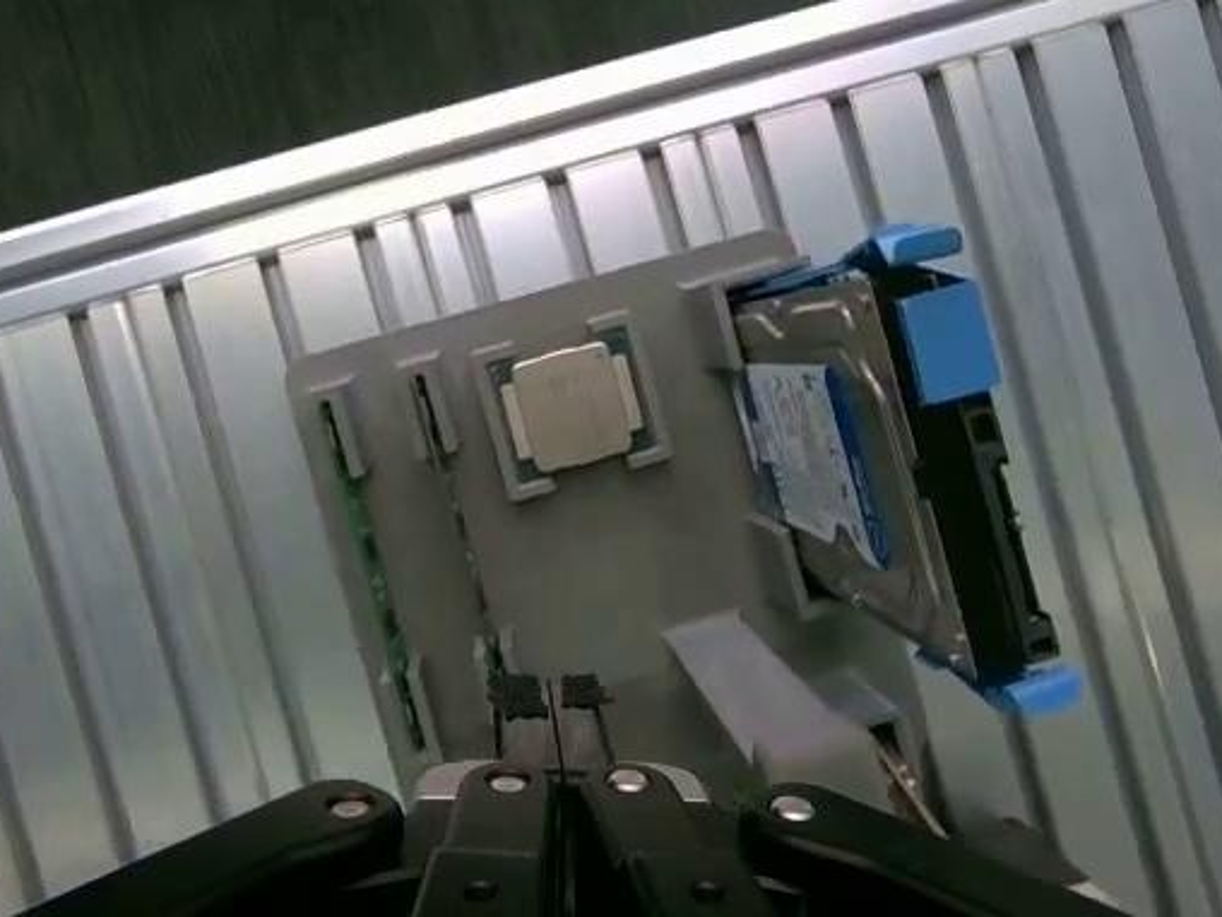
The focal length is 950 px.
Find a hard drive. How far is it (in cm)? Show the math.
Pixel: (869, 352)
Endpoints: (836, 266), (936, 663)
Size in the image = sqrt((936 - 836)^2 + (663 - 266)^2) = 409 px
Actual size ≈ 10.7 cm
Depth = focal length * actual size / size in the image = 950 * 10.7 / 409 = 24.9 cm
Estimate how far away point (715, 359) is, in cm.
35.4
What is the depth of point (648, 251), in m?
0.380
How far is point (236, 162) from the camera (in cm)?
120.6
